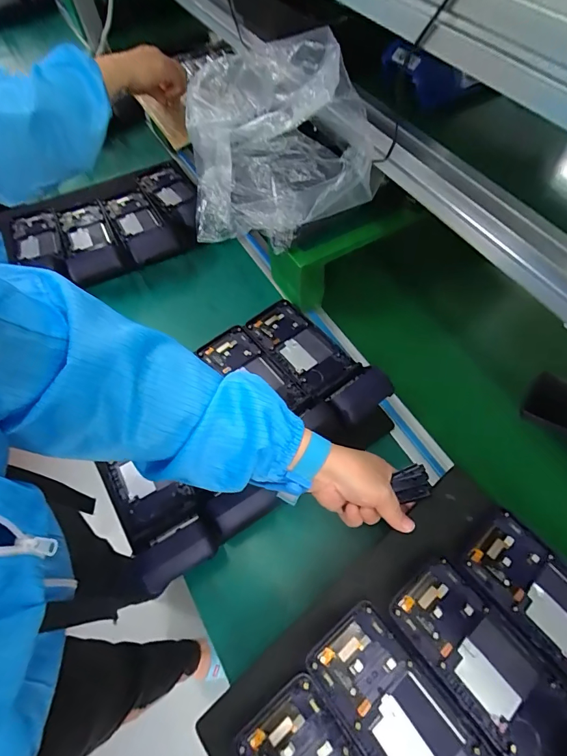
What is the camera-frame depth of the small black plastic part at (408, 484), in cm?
40.7
